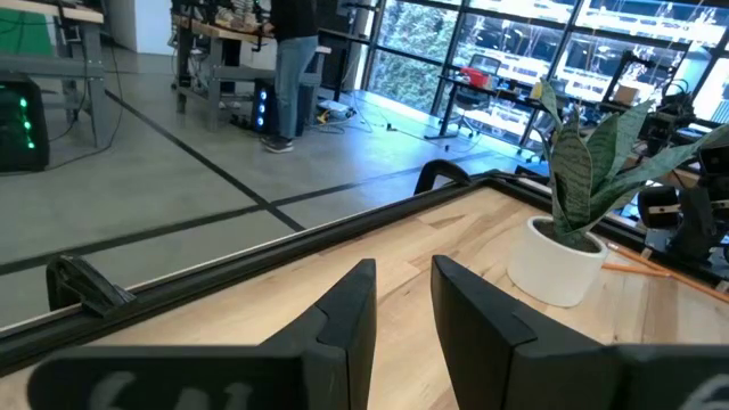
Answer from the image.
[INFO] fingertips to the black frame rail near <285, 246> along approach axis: 27 cm
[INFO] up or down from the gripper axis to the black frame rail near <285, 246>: down
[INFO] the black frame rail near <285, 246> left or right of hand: left
